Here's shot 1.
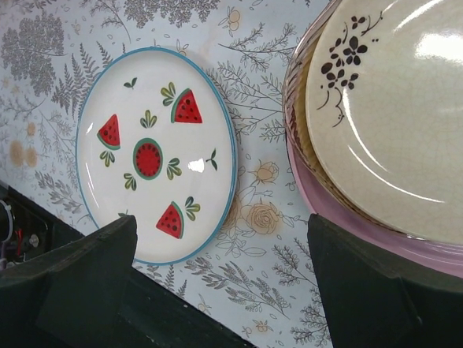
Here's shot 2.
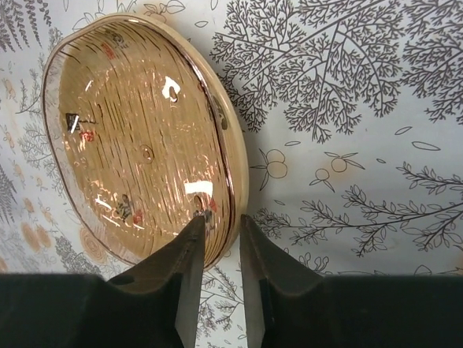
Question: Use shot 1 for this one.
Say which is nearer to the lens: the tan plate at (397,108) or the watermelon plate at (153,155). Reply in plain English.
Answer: It looks like the tan plate is nearer.

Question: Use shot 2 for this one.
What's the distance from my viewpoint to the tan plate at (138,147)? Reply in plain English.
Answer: Somewhere near 19.5 centimeters.

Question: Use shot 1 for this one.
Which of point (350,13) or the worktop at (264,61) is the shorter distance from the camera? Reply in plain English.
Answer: Going with point (350,13).

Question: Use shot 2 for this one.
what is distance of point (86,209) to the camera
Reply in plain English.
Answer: That's 23.1 centimeters.

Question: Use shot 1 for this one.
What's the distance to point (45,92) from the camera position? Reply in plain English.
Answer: Estimated at 40.4 centimeters.

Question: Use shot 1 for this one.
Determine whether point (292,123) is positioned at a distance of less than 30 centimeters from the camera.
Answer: Yes

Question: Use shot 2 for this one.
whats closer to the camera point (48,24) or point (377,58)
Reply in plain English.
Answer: Point (377,58), by the look of it.

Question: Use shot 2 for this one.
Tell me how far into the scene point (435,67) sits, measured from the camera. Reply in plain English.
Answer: 10.7 centimeters, roughly.

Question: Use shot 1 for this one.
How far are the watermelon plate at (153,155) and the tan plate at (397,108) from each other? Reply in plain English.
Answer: About 21.6 centimeters apart.

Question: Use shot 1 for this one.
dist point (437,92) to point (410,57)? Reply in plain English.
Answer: It comes to 2.4 centimeters.

